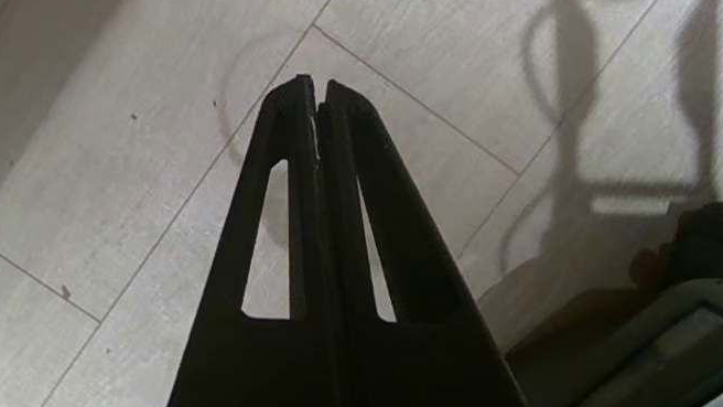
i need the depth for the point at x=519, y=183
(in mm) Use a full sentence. The camera's distance to the point at x=519, y=183 comes out to 574 mm.
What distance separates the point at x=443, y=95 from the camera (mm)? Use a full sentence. From the viewpoint of this photo, the point at x=443, y=95 is 549 mm away.
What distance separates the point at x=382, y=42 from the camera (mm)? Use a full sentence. Relative to the camera, the point at x=382, y=42 sits at a depth of 533 mm.
